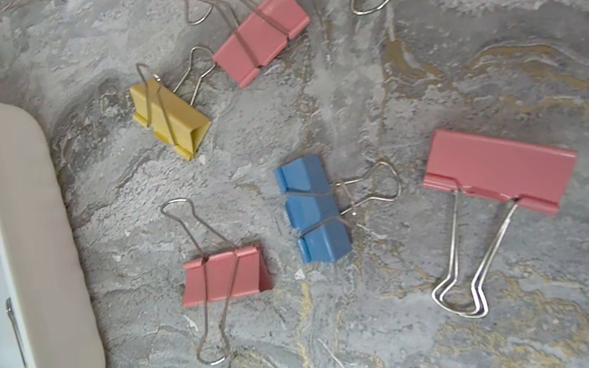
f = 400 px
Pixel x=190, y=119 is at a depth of 9in.
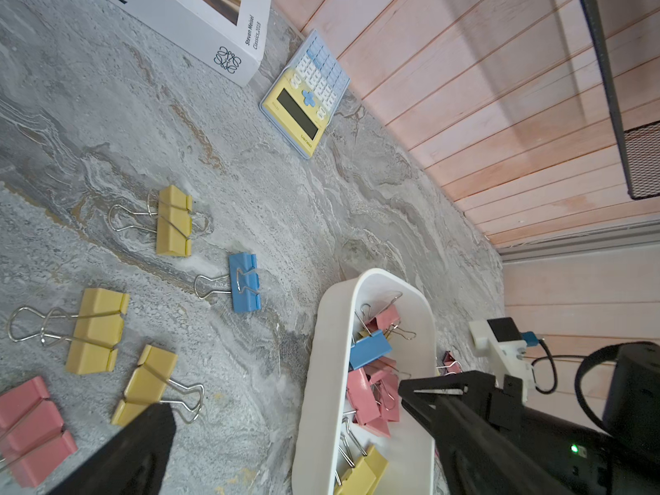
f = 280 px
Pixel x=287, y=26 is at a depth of 14in.
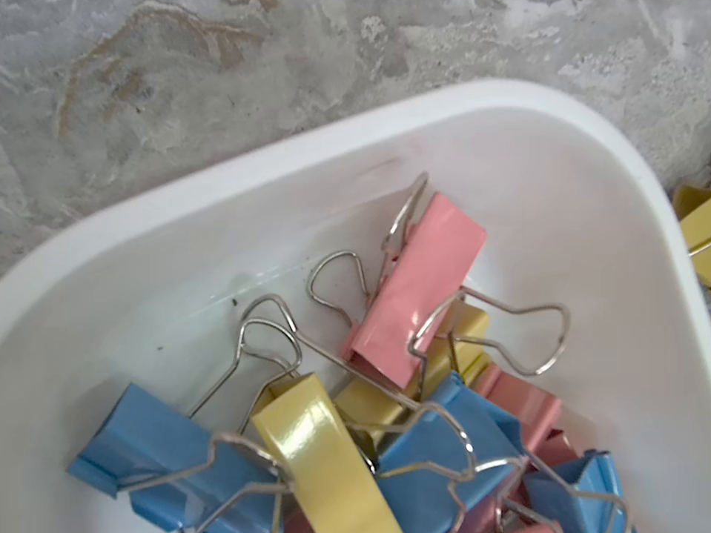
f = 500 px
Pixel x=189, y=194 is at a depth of 3in.
